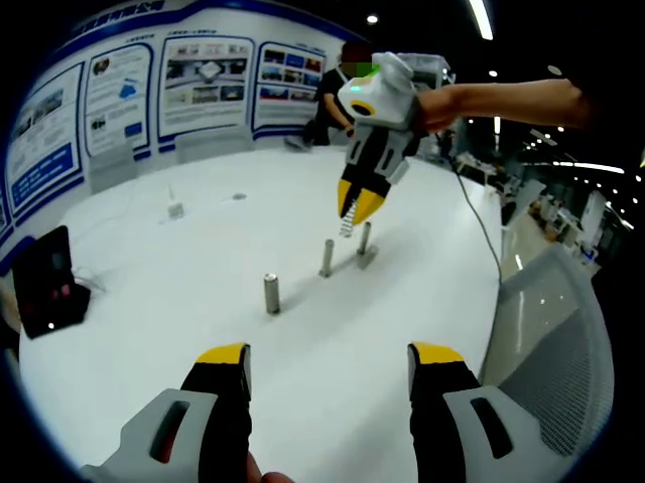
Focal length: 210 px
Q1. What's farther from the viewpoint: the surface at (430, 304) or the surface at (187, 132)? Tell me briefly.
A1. The surface at (187, 132), I'd say.

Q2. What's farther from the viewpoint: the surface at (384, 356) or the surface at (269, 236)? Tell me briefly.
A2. The surface at (269, 236), I'd say.

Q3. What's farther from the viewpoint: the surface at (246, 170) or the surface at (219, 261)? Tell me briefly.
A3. The surface at (246, 170), I'd say.

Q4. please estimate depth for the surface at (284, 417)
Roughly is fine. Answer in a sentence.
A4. It's about 142 mm away.

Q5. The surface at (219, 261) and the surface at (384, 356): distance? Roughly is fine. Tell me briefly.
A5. Around 265 mm.

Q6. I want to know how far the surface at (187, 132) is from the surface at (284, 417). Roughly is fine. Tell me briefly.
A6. Close to 2184 mm.

